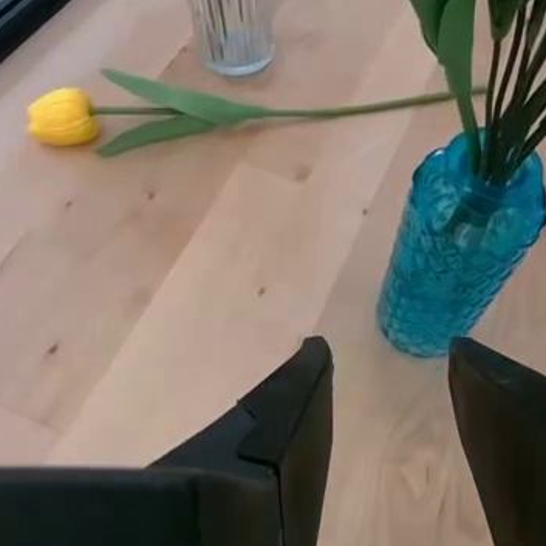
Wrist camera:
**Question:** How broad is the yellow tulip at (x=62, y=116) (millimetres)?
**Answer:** approx. 44 millimetres

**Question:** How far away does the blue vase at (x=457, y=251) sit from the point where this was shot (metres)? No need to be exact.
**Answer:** approx. 0.19 metres

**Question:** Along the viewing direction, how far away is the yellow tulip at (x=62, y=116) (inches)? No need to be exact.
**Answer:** approx. 13 inches

